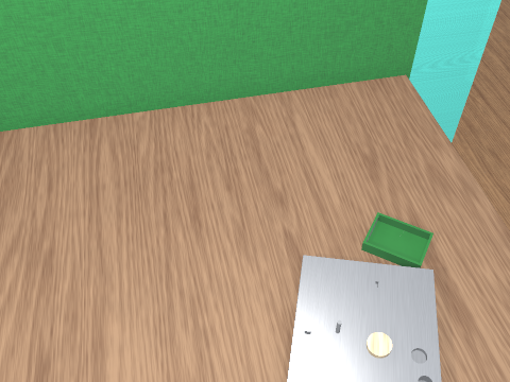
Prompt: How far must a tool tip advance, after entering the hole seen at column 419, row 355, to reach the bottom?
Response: 0.7 cm

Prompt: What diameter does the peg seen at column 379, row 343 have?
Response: 3.8 cm

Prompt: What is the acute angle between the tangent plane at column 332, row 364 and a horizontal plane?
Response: 0 degrees

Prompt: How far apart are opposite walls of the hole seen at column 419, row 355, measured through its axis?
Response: 2.4 cm

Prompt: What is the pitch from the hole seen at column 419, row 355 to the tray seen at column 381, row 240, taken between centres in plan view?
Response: 22.6 cm

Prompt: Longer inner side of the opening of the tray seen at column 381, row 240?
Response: 9.8 cm

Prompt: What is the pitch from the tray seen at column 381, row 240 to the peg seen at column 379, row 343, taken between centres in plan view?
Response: 22.0 cm

